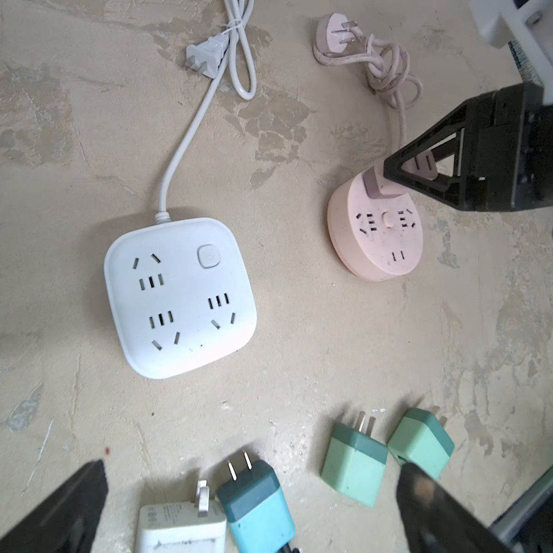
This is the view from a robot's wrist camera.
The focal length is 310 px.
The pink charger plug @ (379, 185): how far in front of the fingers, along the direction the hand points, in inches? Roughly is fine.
around 9 inches
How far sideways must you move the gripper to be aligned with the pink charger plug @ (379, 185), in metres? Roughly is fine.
0.12 metres to the right
